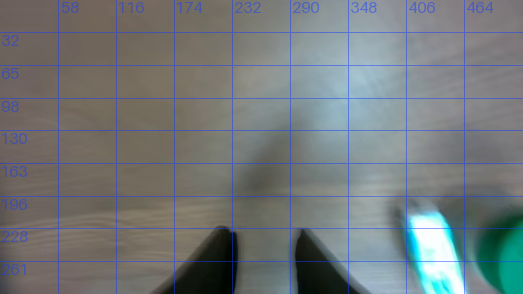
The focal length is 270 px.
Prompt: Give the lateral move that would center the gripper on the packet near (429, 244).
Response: Roughly 0.131 m to the right for the packet near (429, 244).

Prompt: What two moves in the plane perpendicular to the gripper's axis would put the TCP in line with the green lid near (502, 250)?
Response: 0.151 m to the right and 0.057 m down to line up with the green lid near (502, 250).

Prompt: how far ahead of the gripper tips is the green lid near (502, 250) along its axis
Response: Something like 0.049 m.

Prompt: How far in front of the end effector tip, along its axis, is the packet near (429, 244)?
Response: Still 0.080 m.

